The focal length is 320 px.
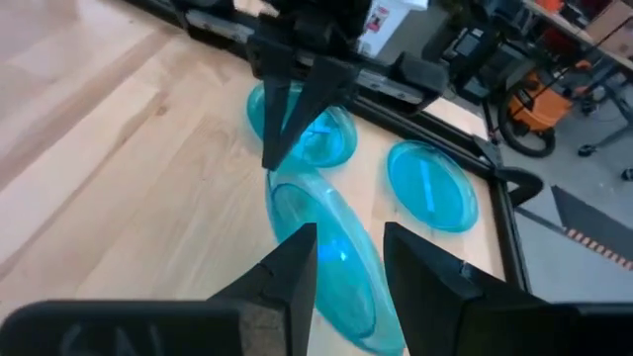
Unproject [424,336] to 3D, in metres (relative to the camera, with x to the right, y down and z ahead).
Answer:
(0.025, 0.037, 0.075)

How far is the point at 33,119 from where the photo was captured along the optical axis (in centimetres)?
29.8

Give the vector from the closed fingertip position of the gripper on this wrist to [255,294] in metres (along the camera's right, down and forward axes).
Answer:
(-0.022, 0.003, -0.049)

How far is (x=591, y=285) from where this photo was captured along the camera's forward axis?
6.285 feet

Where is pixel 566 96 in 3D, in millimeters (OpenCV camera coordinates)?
(1918, -643, 2445)

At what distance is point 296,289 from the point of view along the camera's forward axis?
64 millimetres

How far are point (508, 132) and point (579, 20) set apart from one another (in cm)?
92.5

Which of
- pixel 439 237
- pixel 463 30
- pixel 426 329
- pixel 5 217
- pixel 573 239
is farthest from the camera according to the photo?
pixel 463 30

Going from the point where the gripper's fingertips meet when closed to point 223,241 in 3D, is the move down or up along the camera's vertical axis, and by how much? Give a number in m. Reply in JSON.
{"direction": "down", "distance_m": 0.040}

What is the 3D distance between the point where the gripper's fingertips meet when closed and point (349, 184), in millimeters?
305

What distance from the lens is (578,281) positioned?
6.199 feet

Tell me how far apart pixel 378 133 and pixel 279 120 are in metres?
0.316

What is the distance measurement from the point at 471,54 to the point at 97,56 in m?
2.623

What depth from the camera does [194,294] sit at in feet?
0.882

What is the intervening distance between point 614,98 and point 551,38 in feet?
3.521

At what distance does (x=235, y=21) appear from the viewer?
0.203m

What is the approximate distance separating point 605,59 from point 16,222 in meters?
3.474

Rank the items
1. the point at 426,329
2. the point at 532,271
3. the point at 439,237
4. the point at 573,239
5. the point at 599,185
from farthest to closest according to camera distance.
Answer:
the point at 599,185 > the point at 573,239 > the point at 532,271 > the point at 439,237 > the point at 426,329

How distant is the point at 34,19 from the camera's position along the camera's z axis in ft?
1.193

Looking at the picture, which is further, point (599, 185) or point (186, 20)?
point (599, 185)

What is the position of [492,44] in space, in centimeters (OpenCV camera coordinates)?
(129.3, -99.8, 235.2)

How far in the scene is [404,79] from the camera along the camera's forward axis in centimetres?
20.6

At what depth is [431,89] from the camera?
20.5 centimetres

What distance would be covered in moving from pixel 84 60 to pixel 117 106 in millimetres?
75

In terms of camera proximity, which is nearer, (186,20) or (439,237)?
(186,20)

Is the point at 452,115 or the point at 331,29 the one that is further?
the point at 452,115

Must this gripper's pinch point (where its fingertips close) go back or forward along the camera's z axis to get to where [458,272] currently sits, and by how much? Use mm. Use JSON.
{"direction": "back", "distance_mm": 40}
